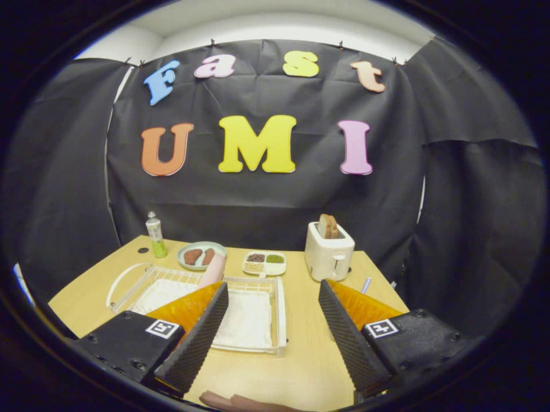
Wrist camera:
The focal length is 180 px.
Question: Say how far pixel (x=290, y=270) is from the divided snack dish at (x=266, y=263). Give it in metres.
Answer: 0.095

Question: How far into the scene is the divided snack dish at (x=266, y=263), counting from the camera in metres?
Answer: 0.650

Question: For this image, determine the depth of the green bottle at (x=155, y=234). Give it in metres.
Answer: 0.597

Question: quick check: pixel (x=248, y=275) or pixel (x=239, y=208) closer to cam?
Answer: pixel (x=248, y=275)

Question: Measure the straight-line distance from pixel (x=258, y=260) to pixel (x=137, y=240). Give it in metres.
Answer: 0.665

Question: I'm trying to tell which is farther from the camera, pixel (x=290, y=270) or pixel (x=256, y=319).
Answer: pixel (x=290, y=270)

